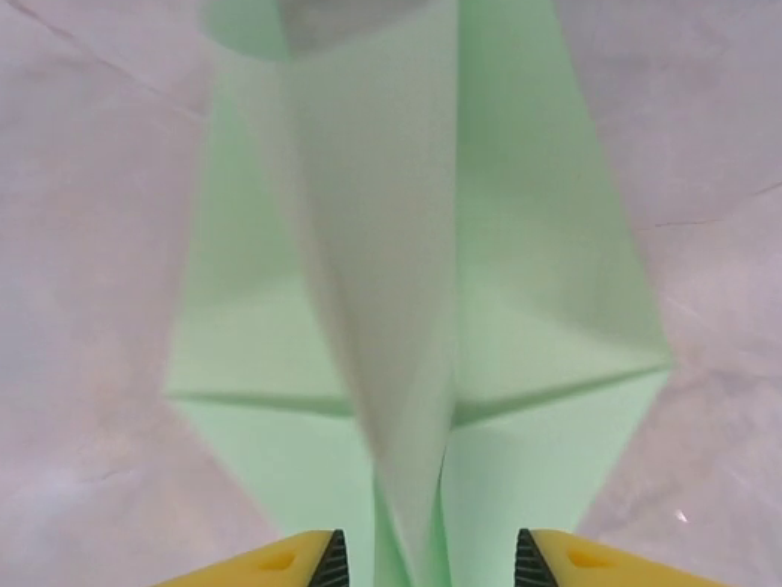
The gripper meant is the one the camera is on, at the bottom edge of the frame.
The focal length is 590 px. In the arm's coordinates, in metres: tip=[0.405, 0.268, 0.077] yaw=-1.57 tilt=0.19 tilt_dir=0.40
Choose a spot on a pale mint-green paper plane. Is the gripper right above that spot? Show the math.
Pale mint-green paper plane: at (423, 359)
Going straight down, the gripper lands at: (445, 418)
Offset right in the image ≈ -0.005 m
Offset up in the image ≈ 0.016 m
Image right, in the arm's axes = (cos(yaw), sin(yaw)) = (cos(-1.57), sin(-1.57)) = (0.001, -1.000)
Image up, in the arm's axes = (-sin(yaw), cos(yaw)) = (1.000, 0.001)
Move = offset right · image right + offset up · image up = -0.005 · (0.001, -1.000) + 0.016 · (1.000, 0.001) = (0.016, 0.005) m
New position = tip + move = (0.405, 0.268) + (0.016, 0.005) = (0.421, 0.273) m
Distance to move = √(0.016² + 0.005²) = 0.017 m
Lined up (within 0.02 m)? 0.017 < 0.02, so yes
